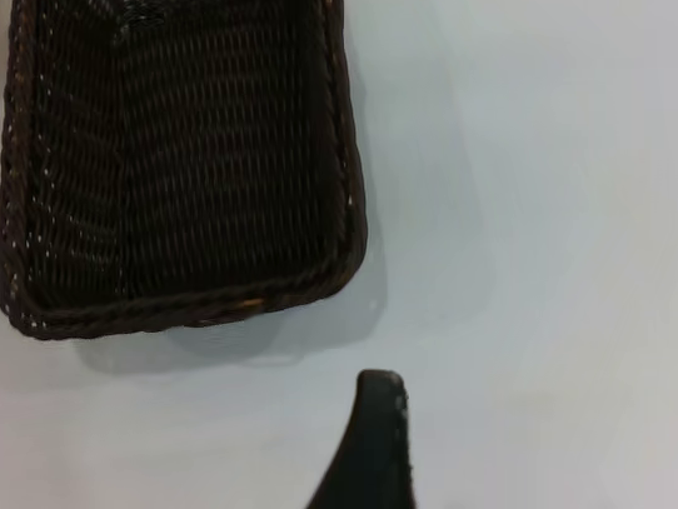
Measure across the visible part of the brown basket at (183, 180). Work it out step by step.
Physical size ≈ 20.7 cm
Opposite edges: (4, 126), (351, 113)
Size in the image = √((351 - 4)² + (126 - 113)²) = 347 px
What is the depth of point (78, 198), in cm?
48.1
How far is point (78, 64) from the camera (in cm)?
53.2
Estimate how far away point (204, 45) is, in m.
0.572
